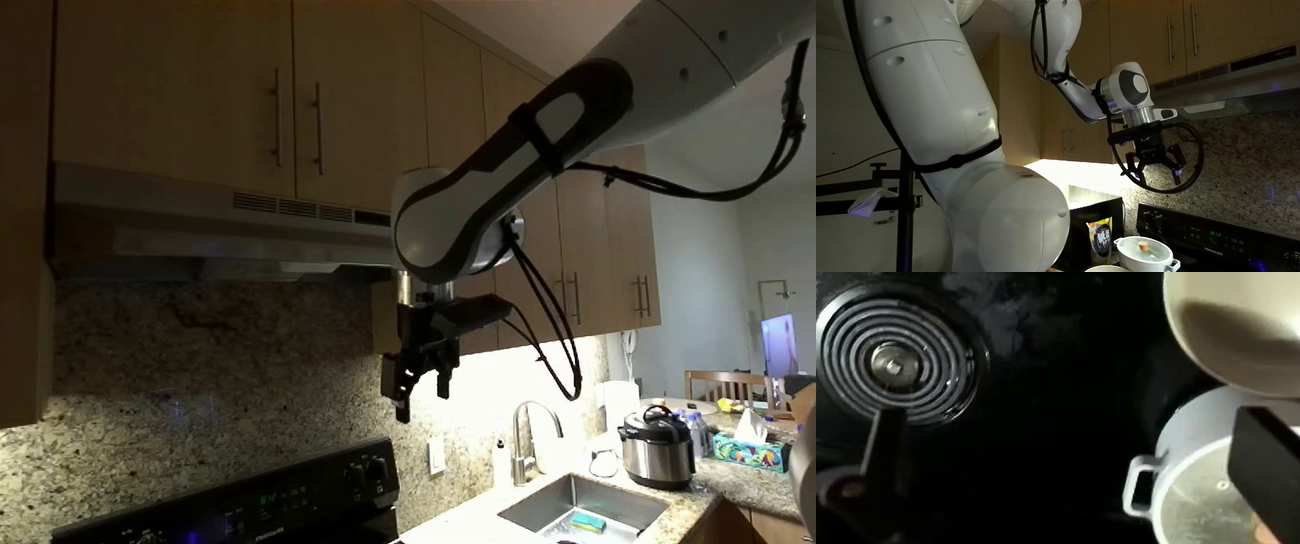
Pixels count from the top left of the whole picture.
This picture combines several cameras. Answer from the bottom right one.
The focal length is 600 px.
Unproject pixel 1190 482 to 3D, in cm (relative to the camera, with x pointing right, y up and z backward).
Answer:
(14.6, -8.3, -72.0)

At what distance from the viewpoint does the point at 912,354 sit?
0.729m

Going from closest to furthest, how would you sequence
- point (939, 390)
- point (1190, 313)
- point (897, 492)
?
1. point (897, 492)
2. point (1190, 313)
3. point (939, 390)

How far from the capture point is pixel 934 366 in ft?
2.420

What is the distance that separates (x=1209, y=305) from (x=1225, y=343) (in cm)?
4.7

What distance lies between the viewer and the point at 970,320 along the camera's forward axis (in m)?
0.706

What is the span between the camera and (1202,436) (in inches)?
27.31

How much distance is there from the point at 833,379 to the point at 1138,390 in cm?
38.8

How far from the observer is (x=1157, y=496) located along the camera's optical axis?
0.699 meters

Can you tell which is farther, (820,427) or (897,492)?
(820,427)

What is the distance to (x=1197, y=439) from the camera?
2.270 ft

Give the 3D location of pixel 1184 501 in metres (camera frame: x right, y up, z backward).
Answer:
(0.142, -0.107, -0.733)

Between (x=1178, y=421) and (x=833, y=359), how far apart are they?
1.421ft

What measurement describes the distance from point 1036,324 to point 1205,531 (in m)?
0.316

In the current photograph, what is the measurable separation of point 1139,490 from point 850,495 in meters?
0.675

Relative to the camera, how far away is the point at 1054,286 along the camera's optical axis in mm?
682

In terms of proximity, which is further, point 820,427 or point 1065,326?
point 820,427

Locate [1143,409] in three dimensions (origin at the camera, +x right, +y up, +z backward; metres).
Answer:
(0.103, -0.002, -0.774)

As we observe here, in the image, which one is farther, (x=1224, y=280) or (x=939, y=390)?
(x=939, y=390)

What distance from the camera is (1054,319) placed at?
0.704 meters

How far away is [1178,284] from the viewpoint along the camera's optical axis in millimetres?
644

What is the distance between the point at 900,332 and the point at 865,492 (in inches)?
24.75

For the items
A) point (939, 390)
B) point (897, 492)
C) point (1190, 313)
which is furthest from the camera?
point (939, 390)
